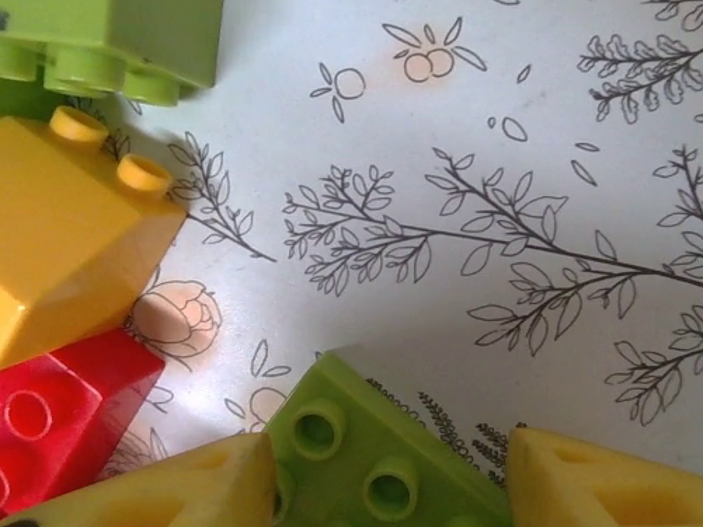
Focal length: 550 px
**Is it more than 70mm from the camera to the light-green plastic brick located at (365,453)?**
Yes

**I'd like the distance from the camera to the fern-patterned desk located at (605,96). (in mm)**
Looks like 90mm.

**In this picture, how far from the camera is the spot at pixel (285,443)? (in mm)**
Roughly 99mm from the viewpoint.

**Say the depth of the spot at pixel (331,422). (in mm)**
Estimated at 94mm.

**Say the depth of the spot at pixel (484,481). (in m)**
That's 0.100m.

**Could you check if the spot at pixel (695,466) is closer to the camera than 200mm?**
Yes

